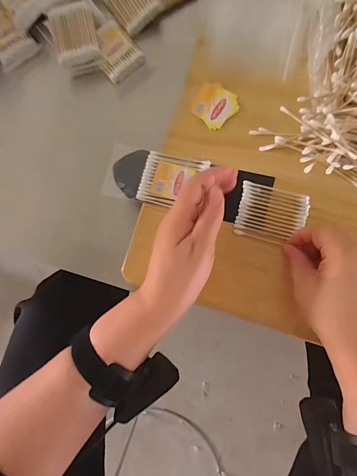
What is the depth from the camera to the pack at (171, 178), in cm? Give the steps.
Opposite edges: (148, 153), (210, 167)
True span parallel to the image plane ≈ 7.2 cm
Span in the image = √((210 - 148)² + (167 - 153)²) = 64 px
Focal length ≈ 320 px
Distance = focal length · true span / span in the image = 320 · 7.2 / 64 = 36.0 cm
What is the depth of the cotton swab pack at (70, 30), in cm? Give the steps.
Opposite edges: (65, 4), (81, 65)
True span parallel to the image plane ≈ 8.7 cm
Span in the image = √((81 - 65)² + (65 - 4)²) = 63 px
Distance = focal length · true span / span in the image = 320 · 8.7 / 63 = 44.2 cm
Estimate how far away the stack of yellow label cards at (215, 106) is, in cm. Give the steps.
Opposite edges: (203, 85), (235, 115)
True span parallel to the image plane ≈ 5.2 cm
Span in the image = √((235 - 203)² + (115 - 85)²) = 44 px
Distance = focal length · true span / span in the image = 320 · 5.2 / 44 = 37.8 cm
